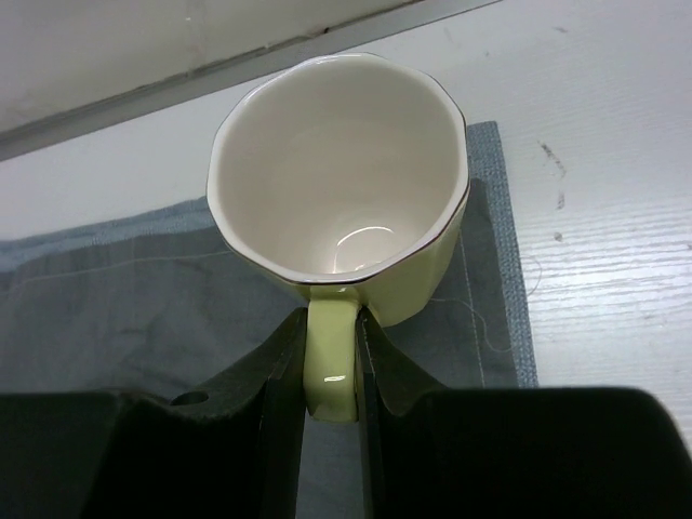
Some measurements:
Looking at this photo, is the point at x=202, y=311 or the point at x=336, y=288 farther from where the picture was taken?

the point at x=202, y=311

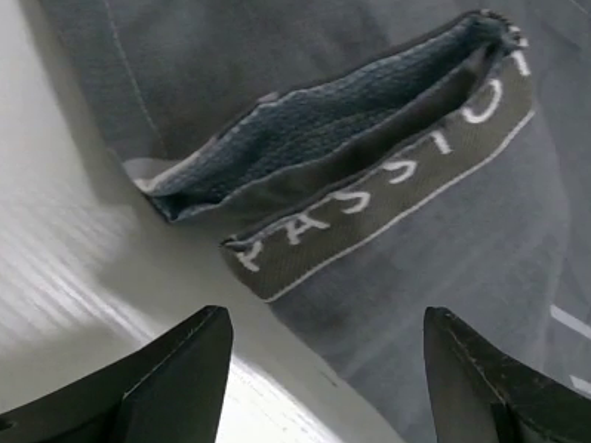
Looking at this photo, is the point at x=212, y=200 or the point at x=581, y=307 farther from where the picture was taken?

the point at x=581, y=307

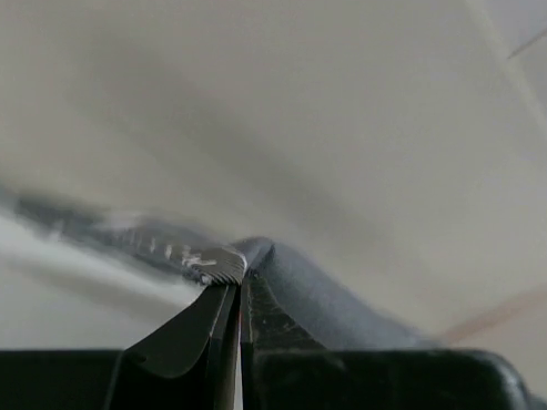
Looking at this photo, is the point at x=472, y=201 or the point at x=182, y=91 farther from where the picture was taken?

the point at x=472, y=201

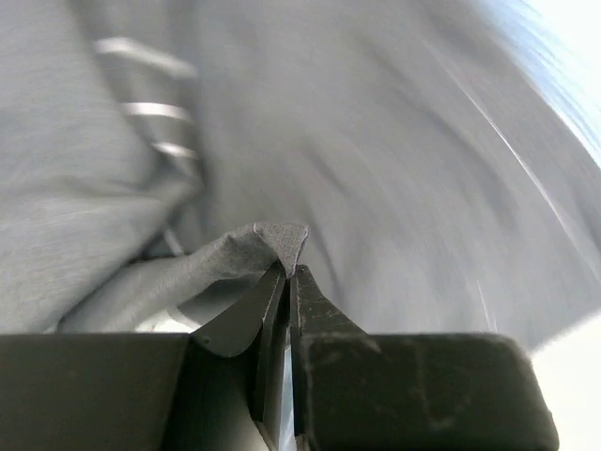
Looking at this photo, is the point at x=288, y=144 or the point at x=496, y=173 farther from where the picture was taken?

the point at x=288, y=144

